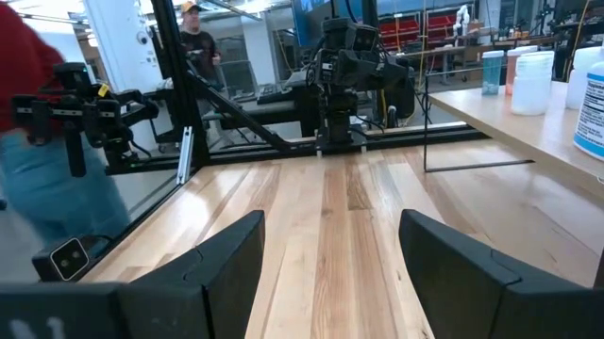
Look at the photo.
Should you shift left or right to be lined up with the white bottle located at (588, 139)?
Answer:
right
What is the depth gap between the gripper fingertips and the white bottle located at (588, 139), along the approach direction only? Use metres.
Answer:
0.117
